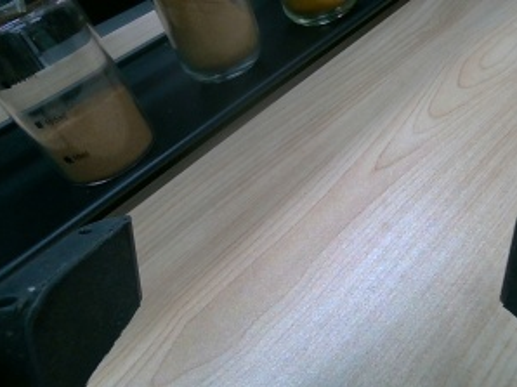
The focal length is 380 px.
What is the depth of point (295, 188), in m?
0.17
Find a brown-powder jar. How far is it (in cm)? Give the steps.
Position in the image: (77, 113)
Endpoints: (9, 115), (109, 56)
Size in pixels = √((109 − 9)² + (115 − 56)²) = 116 px
Physical size ≈ 5.1 cm
Depth = focal length × physical size ÷ size in pixels = 380 × 5.1 ÷ 116 = 16.7 cm
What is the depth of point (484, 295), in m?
0.11
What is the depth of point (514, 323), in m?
0.11
